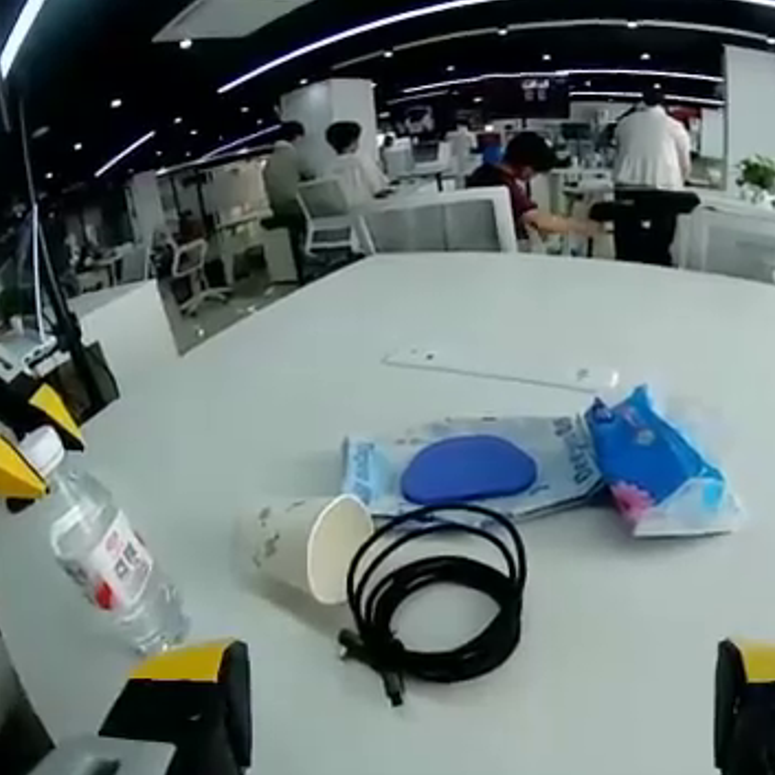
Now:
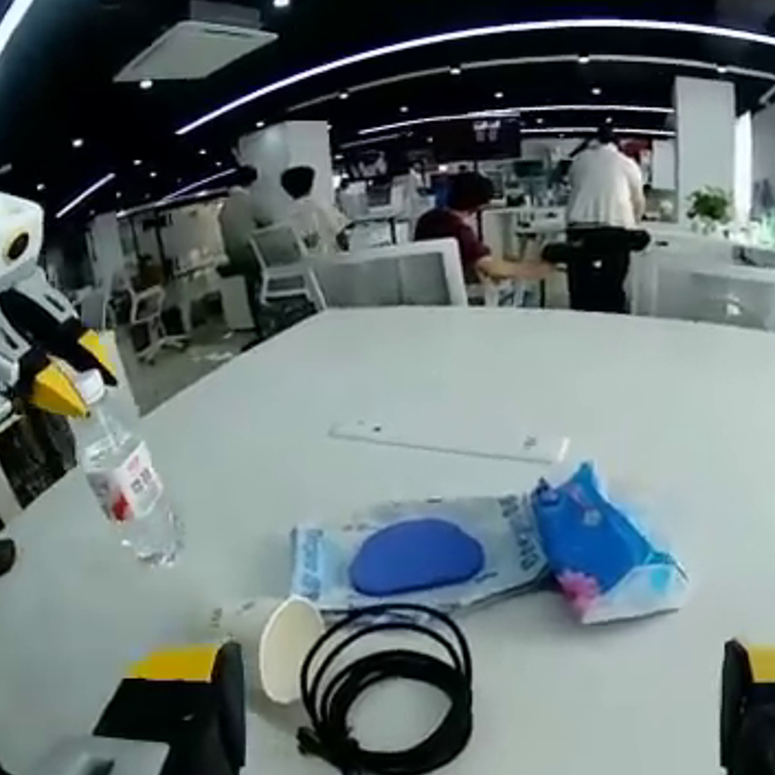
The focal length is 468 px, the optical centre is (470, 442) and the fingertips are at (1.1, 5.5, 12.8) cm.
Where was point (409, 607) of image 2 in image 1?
[463, 508]
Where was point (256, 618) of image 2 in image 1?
[306, 514]
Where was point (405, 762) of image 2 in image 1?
[448, 667]
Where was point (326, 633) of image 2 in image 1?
[374, 535]
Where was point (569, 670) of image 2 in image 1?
[620, 582]
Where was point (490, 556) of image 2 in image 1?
[543, 470]
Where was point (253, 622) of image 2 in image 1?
[302, 518]
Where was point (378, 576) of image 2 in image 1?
[429, 486]
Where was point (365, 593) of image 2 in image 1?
[415, 502]
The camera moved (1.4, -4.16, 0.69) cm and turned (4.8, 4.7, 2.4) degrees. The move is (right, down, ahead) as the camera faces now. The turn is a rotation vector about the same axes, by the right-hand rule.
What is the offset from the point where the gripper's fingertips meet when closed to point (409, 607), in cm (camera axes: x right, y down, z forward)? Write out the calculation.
Match in image 1: (463, 508)
Lens distortion: too large to triangulate
Depth by eye ≈ 30.6 cm
Right of the camera ≈ -4.2 cm
Down from the camera ≈ 11.3 cm
From the fingertips = (right, down, depth) - fingertips = (-4.2, 11.3, 30.6) - (1.1, 5.5, 12.8) = (-5.3, 5.8, 17.8) cm
Between the fingers? no
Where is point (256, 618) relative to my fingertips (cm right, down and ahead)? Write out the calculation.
Match in image 1: (306, 514)
Lens distortion: too large to triangulate
Depth by eye ≈ 27.6 cm
Right of the camera ≈ -14.5 cm
Down from the camera ≈ 11.9 cm
From the fingertips = (right, down, depth) - fingertips = (-14.5, 11.9, 27.6) - (1.1, 5.5, 12.8) = (-15.6, 6.4, 14.8) cm
Between the fingers? no
